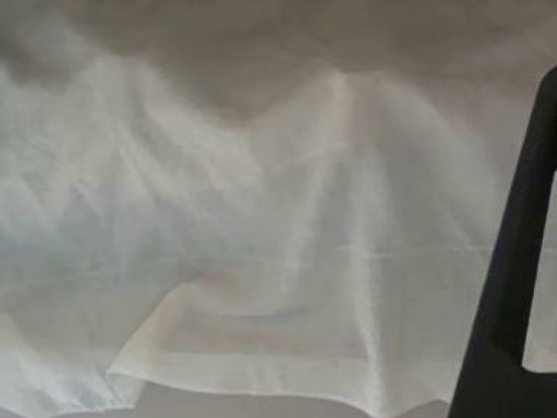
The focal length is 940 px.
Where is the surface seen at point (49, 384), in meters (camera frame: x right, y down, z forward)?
(-0.188, 0.149, 0.909)

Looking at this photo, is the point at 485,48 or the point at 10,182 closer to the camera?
the point at 485,48

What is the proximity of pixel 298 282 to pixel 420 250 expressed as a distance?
0.11m

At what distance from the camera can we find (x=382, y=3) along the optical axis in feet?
2.56

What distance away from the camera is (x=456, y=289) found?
0.77 m

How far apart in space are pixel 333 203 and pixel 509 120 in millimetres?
157

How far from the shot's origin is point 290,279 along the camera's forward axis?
0.82 meters

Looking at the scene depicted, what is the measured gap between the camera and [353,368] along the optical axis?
81.2 centimetres

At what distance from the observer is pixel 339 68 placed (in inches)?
28.99

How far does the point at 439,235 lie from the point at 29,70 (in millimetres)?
369

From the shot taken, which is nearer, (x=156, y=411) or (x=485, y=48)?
(x=485, y=48)

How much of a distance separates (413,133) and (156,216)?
0.24 metres

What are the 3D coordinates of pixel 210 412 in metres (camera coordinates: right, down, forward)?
(-0.055, 0.186, 0.929)

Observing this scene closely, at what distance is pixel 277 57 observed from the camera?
77.6 cm

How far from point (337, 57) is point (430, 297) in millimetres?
210

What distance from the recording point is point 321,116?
0.75 meters

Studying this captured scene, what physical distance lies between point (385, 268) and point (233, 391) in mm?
174

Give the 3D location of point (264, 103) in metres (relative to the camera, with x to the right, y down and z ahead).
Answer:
(-0.008, -0.084, 0.762)

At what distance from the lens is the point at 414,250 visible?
0.77 m

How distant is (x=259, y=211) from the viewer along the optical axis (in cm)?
80.4
